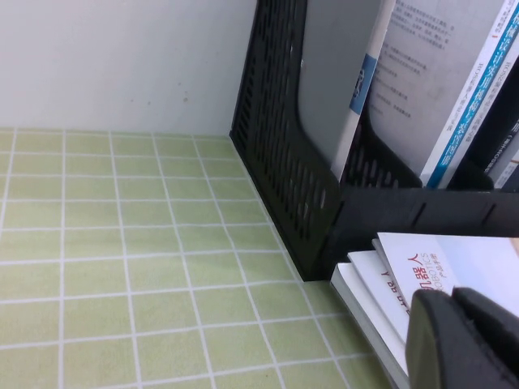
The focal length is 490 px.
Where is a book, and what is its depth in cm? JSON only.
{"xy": [381, 334], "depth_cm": 35.7}
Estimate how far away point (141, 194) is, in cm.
50.4
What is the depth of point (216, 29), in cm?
56.0
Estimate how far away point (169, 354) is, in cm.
35.4
